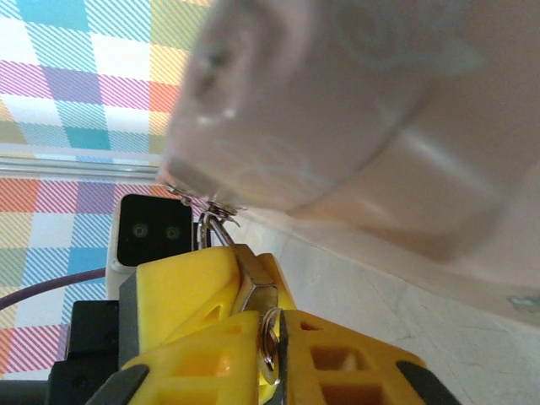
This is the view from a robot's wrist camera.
The separation between the fingertips and the key near column 270, row 349 measures 0.6 cm.
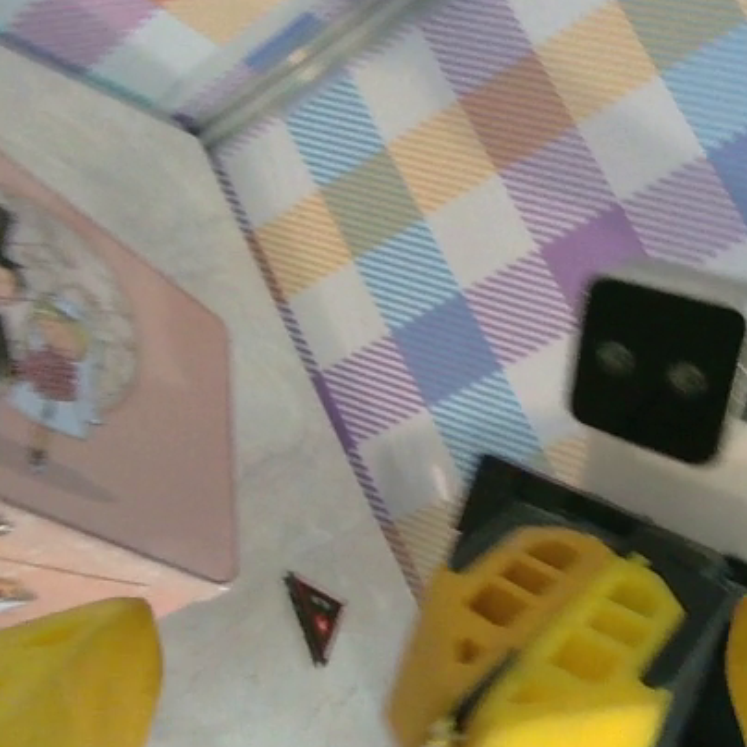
The separation between the fingertips and the cartoon couple near column 56, row 370 measures 26.5 cm.
